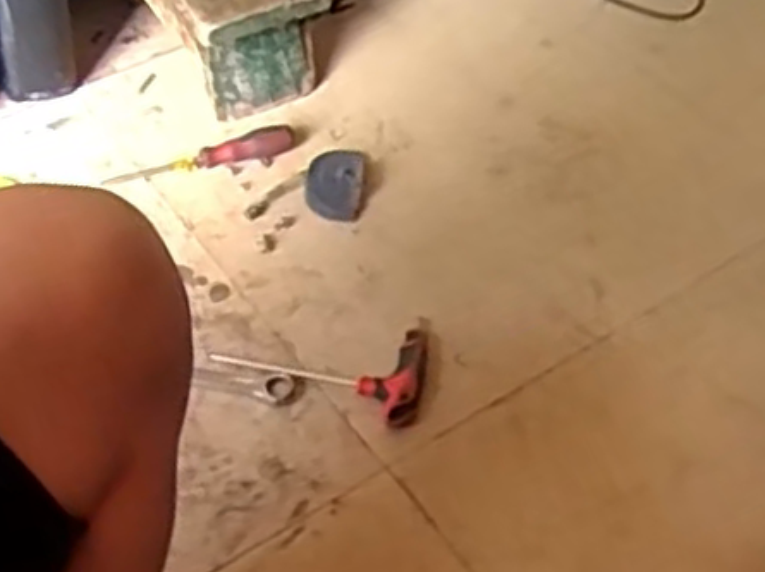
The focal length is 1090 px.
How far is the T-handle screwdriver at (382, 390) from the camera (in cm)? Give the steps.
Edges: (198, 369), (430, 339)
Real span across the line of sight ≈ 21.8 cm
Apparent span = √((430 - 198)² + (369 - 339)²) = 234 px
Depth = focal length × real span / apparent span = 1090 × 21.8 / 234 = 101.5 cm
